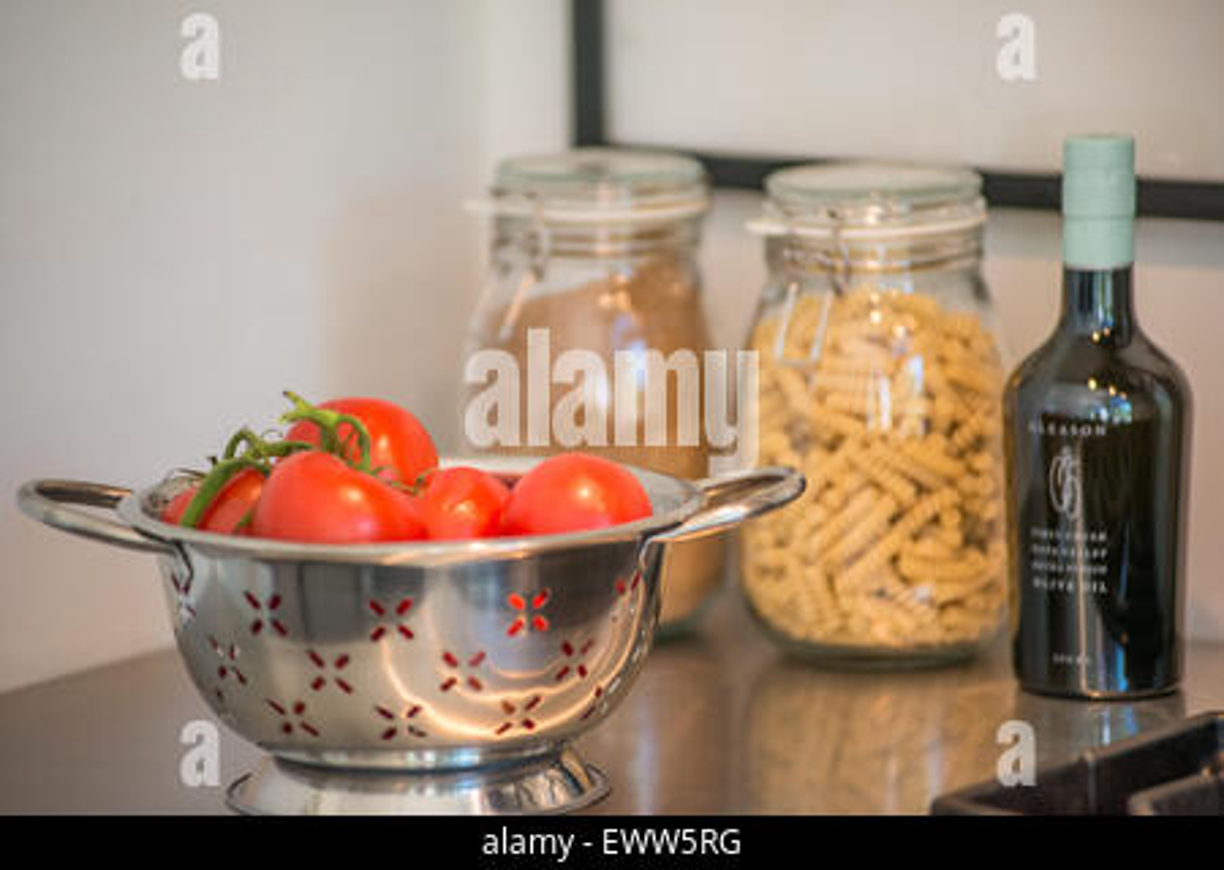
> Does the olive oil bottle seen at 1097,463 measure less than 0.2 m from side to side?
yes
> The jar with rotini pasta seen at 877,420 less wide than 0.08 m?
no
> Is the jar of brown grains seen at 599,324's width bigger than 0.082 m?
yes
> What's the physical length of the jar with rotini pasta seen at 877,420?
approx. 0.24 m
